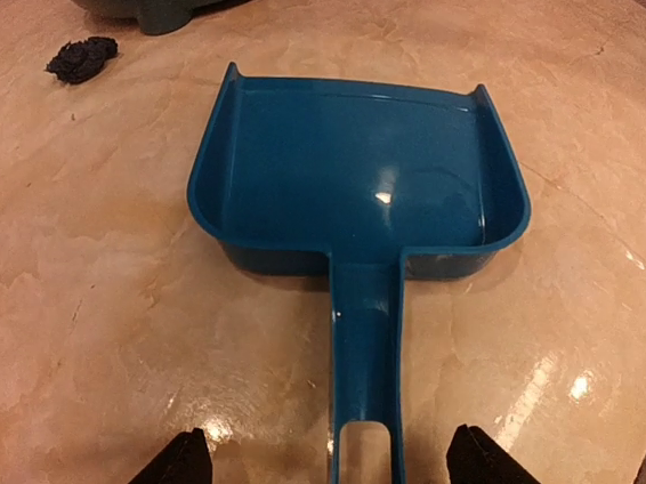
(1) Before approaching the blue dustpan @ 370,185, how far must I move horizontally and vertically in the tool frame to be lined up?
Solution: Aligning the claw with the blue dustpan @ 370,185 in the gripper's own frame takes 1.7 centimetres right and 4.3 centimetres up.
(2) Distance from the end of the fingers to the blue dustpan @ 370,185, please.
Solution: The straight-line distance between the gripper tips and the blue dustpan @ 370,185 is 9.7 centimetres.
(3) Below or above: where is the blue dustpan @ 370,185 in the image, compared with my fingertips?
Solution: The blue dustpan @ 370,185 appears above the fingertips in the image.
